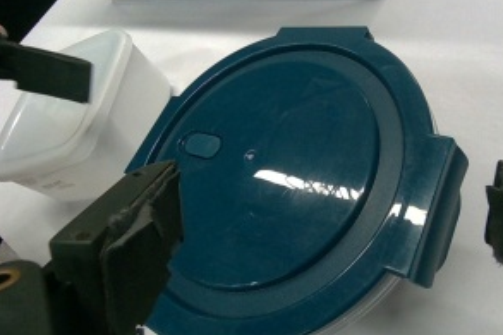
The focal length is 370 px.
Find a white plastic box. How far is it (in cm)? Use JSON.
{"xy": [67, 143], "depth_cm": 24.0}
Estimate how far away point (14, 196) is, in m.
0.359
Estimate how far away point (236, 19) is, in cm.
34.6
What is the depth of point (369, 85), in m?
0.154
